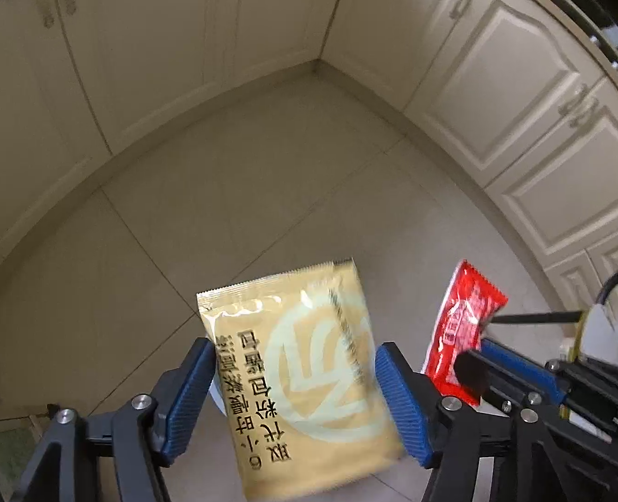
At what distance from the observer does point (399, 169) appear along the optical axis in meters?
1.007

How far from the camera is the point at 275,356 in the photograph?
11.5cm

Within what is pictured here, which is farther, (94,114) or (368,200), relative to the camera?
(368,200)

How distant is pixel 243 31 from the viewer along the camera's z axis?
26.96 inches

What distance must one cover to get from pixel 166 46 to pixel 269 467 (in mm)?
809

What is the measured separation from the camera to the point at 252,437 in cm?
10.0

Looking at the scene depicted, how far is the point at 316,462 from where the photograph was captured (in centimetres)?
9.6

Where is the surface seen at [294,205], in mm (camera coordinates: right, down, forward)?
(-40, -131, 849)

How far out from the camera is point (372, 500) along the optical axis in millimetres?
583

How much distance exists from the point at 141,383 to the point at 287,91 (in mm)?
1108

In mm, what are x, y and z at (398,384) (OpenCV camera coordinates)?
(33, 48, 96)

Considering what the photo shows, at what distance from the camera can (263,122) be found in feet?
3.119

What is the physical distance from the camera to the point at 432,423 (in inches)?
2.90

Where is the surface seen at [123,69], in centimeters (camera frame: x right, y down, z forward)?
(-41.7, -43.2, 48.4)

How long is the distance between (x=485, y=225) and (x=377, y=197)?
0.500 metres

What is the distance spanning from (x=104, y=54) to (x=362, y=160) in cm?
84.6

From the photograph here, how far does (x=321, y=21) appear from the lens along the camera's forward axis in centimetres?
87.6

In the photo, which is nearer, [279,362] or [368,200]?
[279,362]

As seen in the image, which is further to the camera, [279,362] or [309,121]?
[309,121]

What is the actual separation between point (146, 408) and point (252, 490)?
0.058 metres

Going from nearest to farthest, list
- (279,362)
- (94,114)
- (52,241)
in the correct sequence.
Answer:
(279,362) → (94,114) → (52,241)

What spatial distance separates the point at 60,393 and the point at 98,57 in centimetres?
80.7

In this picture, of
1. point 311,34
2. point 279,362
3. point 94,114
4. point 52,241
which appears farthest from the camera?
point 311,34
